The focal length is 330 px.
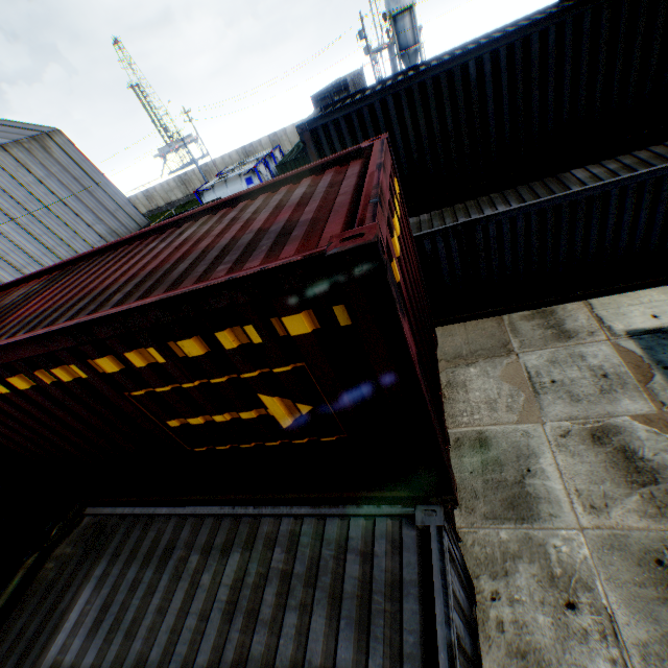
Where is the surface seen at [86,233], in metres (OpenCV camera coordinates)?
(-20.75, -8.43, 27.95)

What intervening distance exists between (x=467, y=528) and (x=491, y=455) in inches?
58.6

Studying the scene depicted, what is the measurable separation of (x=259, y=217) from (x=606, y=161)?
8.87m

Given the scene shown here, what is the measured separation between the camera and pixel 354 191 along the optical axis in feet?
9.23

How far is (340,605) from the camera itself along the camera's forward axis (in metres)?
3.23

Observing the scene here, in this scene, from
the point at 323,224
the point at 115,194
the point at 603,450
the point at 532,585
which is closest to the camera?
the point at 323,224

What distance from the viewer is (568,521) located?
213 inches

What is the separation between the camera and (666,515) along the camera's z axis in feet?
16.6

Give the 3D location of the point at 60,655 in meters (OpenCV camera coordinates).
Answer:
(-3.16, 3.72, 3.86)

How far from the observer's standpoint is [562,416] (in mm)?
6691

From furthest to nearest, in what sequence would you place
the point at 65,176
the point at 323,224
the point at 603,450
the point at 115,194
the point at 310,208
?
the point at 115,194, the point at 65,176, the point at 603,450, the point at 310,208, the point at 323,224

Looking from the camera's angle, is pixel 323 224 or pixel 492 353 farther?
pixel 492 353

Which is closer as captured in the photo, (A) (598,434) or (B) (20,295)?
(B) (20,295)

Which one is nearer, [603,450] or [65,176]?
[603,450]

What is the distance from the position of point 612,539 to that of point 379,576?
4237 millimetres

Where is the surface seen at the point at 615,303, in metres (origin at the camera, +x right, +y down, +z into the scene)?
(6.97, -0.76, 8.28)

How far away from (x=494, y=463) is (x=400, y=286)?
18.6ft

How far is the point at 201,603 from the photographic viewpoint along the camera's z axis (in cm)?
370

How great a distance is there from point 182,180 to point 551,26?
51.6 meters

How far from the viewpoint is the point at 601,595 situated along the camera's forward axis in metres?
4.67

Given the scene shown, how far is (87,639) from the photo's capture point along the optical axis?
3.89 metres

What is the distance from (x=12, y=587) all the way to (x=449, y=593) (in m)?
5.47

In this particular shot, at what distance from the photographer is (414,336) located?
8.70 feet
